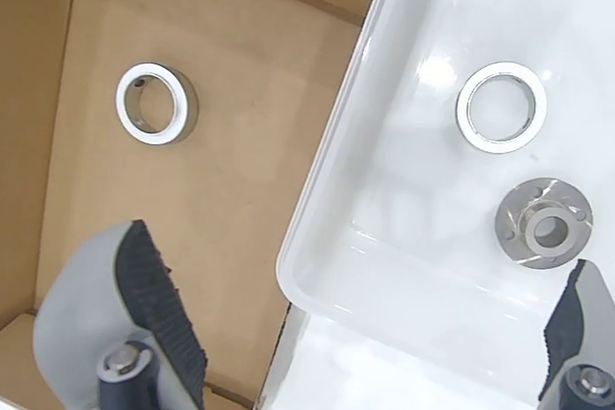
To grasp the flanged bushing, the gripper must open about 55 millimetres.
